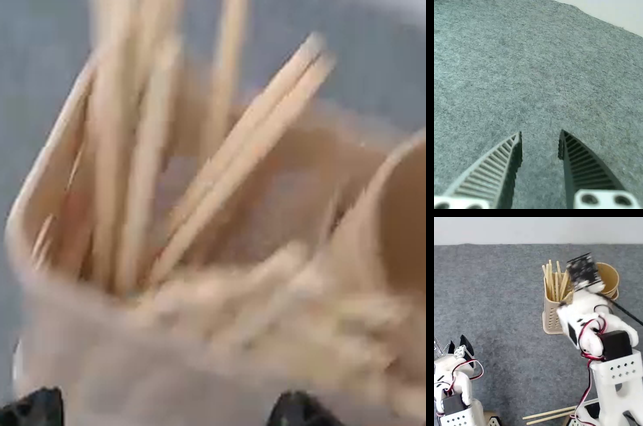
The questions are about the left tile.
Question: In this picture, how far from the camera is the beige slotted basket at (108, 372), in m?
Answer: 0.20 meters

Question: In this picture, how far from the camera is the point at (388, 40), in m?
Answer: 0.44 meters

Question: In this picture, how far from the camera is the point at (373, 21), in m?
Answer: 0.45 meters

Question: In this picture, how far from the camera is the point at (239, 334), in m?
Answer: 0.16 meters

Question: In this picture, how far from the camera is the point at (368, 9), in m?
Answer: 0.45 meters

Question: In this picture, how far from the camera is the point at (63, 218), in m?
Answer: 0.21 meters

